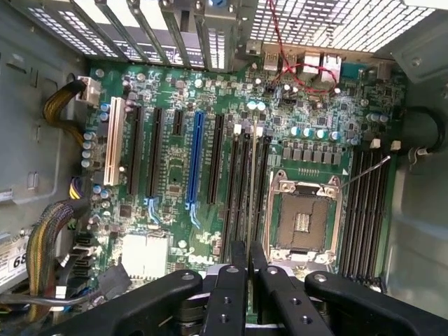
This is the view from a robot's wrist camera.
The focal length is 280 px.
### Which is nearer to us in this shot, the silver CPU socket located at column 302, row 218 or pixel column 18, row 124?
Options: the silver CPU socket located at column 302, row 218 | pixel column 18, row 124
pixel column 18, row 124

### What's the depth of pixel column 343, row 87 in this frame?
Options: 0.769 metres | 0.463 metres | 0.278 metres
0.278 metres

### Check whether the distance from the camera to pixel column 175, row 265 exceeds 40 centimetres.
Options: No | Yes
No

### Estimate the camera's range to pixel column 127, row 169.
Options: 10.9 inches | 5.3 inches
10.9 inches

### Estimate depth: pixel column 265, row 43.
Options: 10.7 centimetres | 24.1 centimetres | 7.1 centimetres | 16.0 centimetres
24.1 centimetres

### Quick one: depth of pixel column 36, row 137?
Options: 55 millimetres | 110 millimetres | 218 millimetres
218 millimetres

